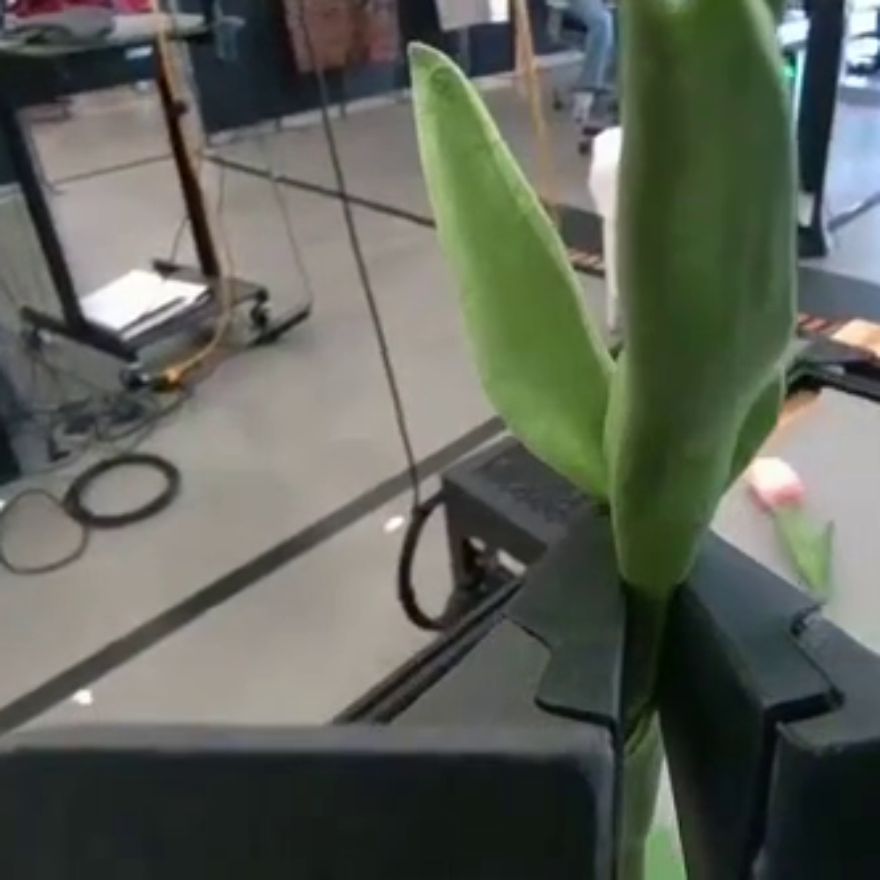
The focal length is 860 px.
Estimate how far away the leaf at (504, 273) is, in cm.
10.1
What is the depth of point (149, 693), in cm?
158.5
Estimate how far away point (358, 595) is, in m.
1.787
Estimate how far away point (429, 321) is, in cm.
287.5
